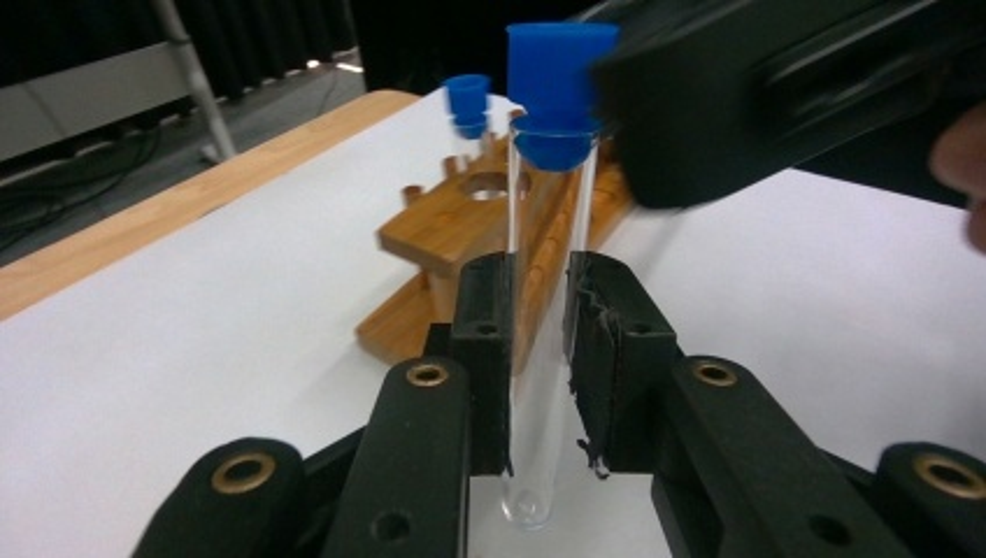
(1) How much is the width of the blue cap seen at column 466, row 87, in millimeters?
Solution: Approx. 14 mm.
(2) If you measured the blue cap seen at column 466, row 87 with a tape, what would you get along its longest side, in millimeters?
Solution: Approx. 22 mm.
